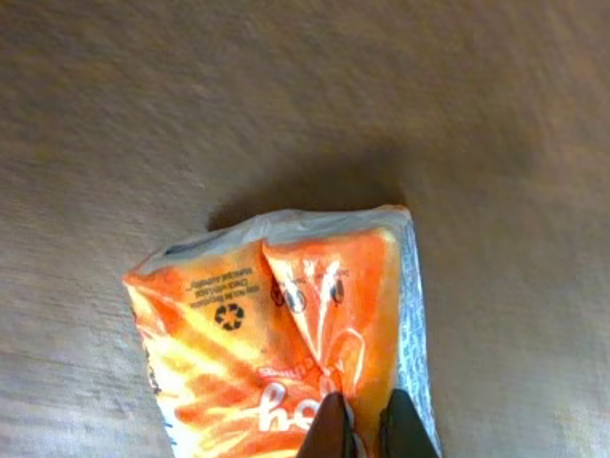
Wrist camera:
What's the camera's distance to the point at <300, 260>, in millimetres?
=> 89 mm
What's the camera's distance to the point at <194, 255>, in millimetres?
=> 96 mm
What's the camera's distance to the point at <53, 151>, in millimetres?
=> 122 mm
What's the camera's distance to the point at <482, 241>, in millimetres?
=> 101 mm
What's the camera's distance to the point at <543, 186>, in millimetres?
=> 96 mm
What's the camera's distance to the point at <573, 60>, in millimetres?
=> 90 mm
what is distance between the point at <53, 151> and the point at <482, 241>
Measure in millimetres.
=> 94 mm
